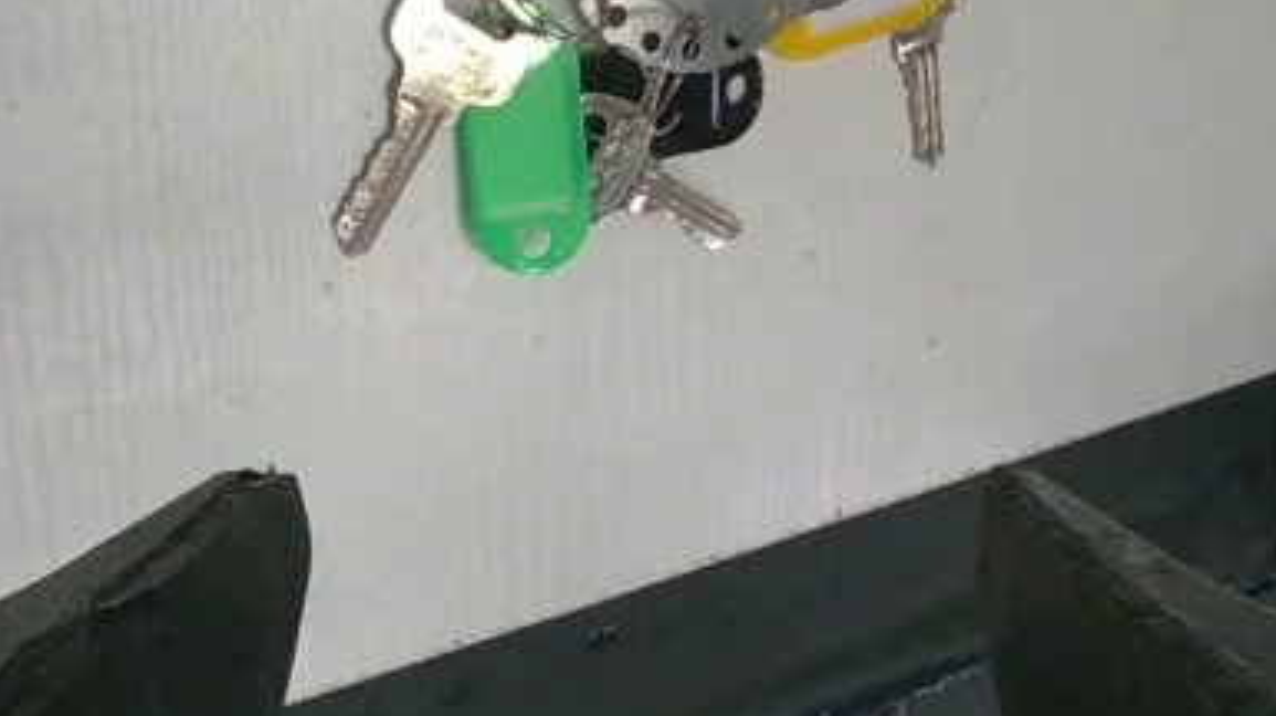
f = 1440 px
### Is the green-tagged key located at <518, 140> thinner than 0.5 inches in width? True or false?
false

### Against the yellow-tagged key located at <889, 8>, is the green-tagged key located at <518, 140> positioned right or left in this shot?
left

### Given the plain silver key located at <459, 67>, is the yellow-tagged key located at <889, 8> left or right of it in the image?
right

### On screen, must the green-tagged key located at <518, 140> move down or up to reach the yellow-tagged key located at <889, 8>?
up

